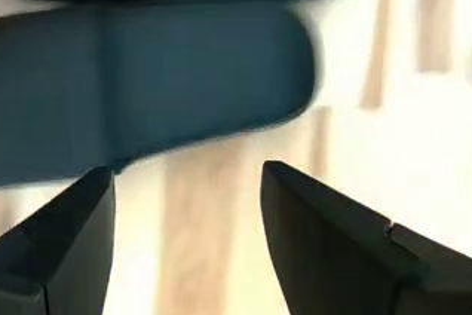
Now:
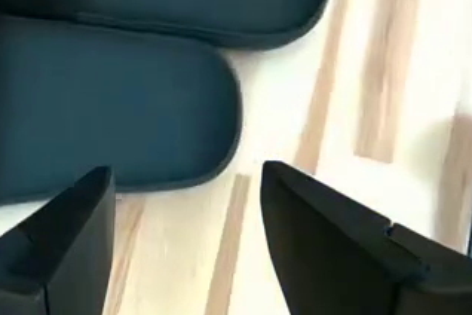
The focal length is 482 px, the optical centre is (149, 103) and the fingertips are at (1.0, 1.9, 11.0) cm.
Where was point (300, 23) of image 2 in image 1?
out of view
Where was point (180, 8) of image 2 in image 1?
out of view
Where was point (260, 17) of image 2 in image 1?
out of view
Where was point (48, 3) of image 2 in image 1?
out of view
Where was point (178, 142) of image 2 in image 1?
[269, 89]
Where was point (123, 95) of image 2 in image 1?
[219, 59]
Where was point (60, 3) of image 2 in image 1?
out of view
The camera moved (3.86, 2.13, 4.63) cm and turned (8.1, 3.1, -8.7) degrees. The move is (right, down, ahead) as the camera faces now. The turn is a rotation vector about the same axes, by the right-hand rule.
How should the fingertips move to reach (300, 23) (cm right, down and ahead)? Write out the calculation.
Match in image 1: out of view, so can't triangulate
Depth by eye ~ 24.9 cm
Right of the camera = (x - centre x) * depth / focal length = (300 - 149) * 24.9 / 482 = 7.8 cm
Down from the camera = (y - centre y) * depth / focal length = (23 - 103) * 24.9 / 482 = -4.1 cm
Offset = (right, down, depth) - fingertips = (7.8, -4.1, 24.9) - (1.0, 1.9, 11.0) = (6.8, -6.0, 13.9) cm
Between the fingers? no
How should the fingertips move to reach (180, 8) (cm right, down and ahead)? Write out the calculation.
Match in image 1: out of view, so can't triangulate
Depth by eye ~ 24.6 cm
Right of the camera = (x - centre x) * depth / focal length = (180 - 149) * 24.6 / 482 = 1.6 cm
Down from the camera = (y - centre y) * depth / focal length = (8 - 103) * 24.6 / 482 = -4.8 cm
Offset = (right, down, depth) - fingertips = (1.6, -4.8, 24.6) - (1.0, 1.9, 11.0) = (0.6, -6.7, 13.6) cm
Between the fingers? no
